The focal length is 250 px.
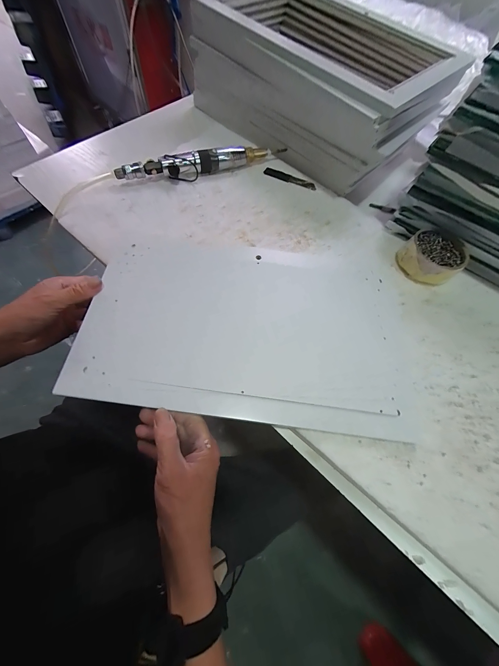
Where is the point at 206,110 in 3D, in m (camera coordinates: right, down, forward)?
(-0.099, -0.493, 0.563)

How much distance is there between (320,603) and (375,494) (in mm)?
1081

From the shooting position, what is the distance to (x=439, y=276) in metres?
0.384

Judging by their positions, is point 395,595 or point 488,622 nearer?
point 488,622

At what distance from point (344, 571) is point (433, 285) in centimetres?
120.3

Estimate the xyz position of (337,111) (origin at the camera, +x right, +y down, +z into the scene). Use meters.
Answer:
(0.142, -0.357, 0.417)

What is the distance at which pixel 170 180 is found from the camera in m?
0.453

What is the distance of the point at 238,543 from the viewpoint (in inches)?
15.17

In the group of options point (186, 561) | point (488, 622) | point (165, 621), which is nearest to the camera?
point (186, 561)

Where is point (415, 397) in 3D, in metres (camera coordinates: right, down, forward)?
(0.208, 0.083, 0.315)

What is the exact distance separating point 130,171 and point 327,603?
1478mm

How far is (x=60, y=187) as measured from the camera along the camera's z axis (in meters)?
0.465

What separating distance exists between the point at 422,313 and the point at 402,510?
0.267 m

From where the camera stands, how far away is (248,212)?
1.449 feet

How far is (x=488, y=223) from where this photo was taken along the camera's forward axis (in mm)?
373

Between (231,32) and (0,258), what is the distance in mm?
1769

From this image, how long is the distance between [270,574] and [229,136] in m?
1.512

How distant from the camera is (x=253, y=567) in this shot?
40.54 inches

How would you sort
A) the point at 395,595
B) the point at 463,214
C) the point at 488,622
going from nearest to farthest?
the point at 488,622
the point at 463,214
the point at 395,595

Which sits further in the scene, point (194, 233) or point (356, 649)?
point (356, 649)

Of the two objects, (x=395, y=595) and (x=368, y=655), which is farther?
(x=395, y=595)

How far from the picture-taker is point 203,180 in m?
0.460

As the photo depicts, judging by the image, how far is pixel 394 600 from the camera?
92.7 cm
